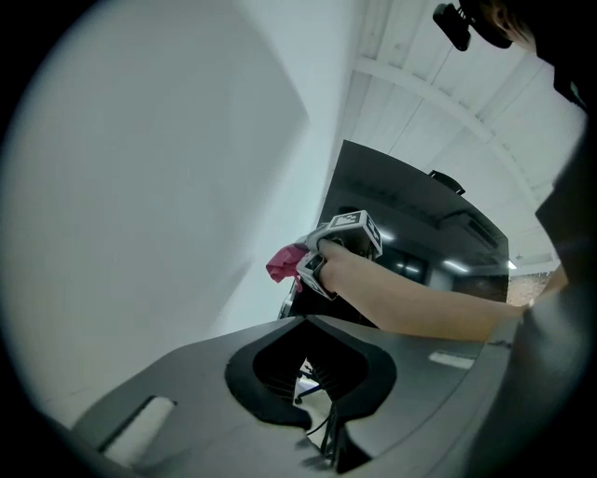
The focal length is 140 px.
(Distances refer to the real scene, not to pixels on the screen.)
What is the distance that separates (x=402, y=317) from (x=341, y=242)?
0.153 meters

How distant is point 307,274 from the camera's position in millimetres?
218

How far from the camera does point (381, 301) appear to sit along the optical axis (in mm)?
141

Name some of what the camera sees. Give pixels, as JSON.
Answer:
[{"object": "white panelled ceiling", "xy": [438, 102]}]

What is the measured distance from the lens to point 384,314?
135 millimetres

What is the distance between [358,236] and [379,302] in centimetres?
11.4

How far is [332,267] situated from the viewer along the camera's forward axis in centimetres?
20.6

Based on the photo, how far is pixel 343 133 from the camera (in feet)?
4.856

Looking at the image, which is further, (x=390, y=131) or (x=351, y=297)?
(x=390, y=131)

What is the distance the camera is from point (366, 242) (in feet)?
0.746

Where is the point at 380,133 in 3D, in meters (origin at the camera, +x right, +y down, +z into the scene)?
(0.912, -1.239, 1.293)

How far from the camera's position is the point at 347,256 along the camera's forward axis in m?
0.206

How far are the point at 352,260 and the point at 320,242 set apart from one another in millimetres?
73

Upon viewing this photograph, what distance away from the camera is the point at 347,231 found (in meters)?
0.229

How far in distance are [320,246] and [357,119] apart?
179.2 cm

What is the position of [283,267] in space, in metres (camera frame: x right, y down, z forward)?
(-0.042, 0.062, 0.310)
